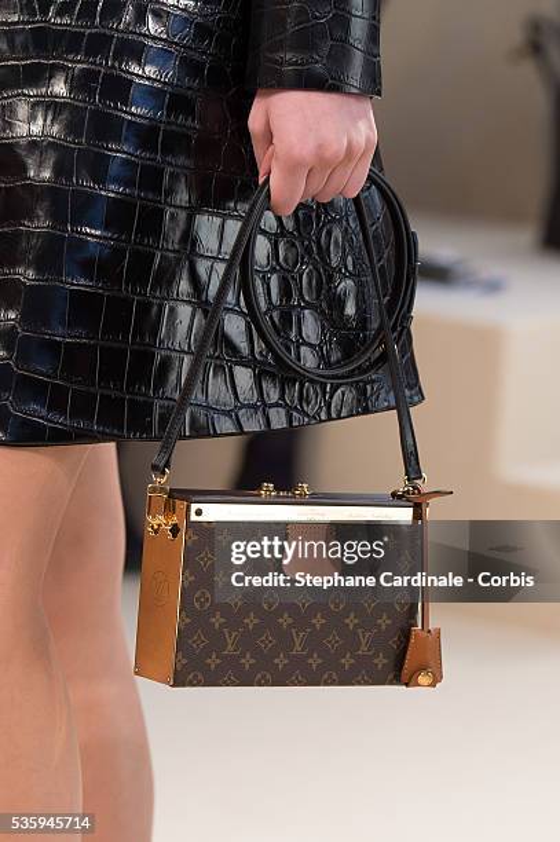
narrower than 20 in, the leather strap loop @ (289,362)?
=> Yes.
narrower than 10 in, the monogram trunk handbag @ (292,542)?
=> Yes.
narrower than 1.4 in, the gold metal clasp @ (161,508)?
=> Yes.
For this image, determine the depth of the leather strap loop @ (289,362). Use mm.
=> 1853 mm.
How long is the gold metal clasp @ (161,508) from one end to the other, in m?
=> 0.047 m.
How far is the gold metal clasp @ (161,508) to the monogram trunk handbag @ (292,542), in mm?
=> 99 mm.
